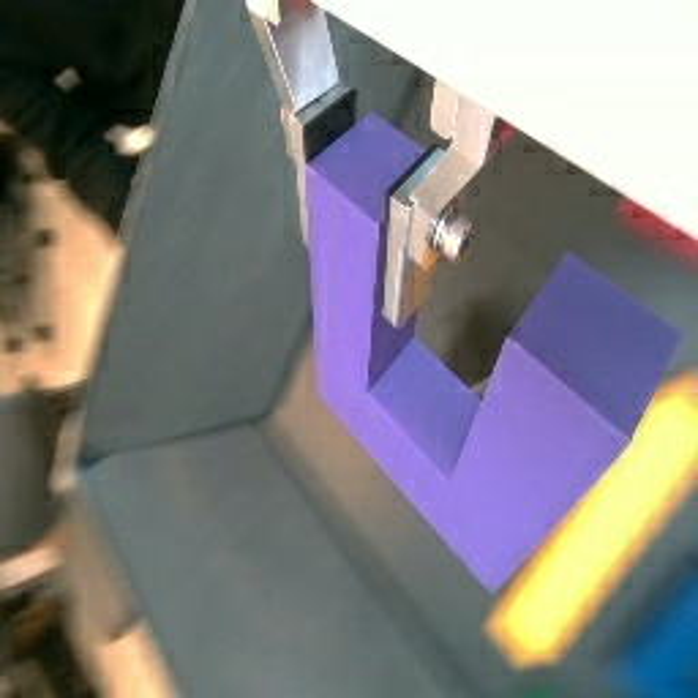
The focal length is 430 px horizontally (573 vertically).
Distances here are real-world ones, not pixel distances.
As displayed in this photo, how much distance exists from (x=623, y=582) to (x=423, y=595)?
0.18 meters

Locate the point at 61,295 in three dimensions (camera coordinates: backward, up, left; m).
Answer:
(-2.568, 0.241, 1.705)

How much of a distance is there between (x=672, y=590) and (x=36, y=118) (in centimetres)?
92.3

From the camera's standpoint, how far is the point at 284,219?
456 mm

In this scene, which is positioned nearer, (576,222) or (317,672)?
(576,222)

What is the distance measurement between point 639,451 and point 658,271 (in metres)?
0.11

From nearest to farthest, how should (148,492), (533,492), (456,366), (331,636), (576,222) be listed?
(533,492), (576,222), (456,366), (331,636), (148,492)

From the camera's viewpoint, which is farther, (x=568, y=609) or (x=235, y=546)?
(x=235, y=546)

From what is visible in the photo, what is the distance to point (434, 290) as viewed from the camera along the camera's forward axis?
1.389ft

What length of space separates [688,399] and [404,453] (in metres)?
0.25

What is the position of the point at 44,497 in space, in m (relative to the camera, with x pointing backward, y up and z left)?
(-1.057, -0.281, 0.744)

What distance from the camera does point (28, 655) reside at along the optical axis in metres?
2.10

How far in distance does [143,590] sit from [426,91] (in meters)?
0.49

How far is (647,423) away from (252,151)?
1.269 feet

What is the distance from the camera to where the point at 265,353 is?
0.50 meters

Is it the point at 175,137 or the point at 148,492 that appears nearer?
the point at 175,137

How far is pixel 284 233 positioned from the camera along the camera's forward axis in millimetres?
460

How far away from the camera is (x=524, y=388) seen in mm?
105

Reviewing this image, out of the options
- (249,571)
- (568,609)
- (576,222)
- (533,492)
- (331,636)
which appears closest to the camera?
(533,492)

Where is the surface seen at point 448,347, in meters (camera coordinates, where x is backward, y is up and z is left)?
(-0.410, 0.001, -0.103)

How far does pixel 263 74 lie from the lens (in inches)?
16.21

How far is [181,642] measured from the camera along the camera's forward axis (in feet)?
1.42

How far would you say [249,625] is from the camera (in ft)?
1.43
